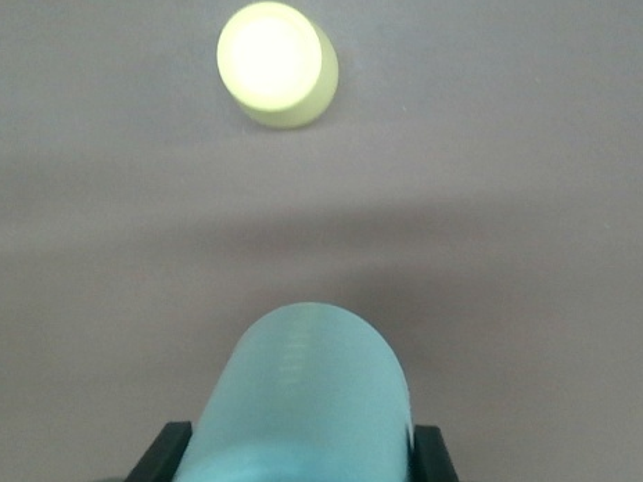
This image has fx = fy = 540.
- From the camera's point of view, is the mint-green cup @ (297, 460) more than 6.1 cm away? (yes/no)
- Yes.
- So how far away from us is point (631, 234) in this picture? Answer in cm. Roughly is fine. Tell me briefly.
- The distance from the camera to point (631, 234) is 39 cm.
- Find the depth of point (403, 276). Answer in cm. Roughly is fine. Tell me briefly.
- The camera sees point (403, 276) at a depth of 40 cm.
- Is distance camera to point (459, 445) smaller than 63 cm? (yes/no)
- Yes.
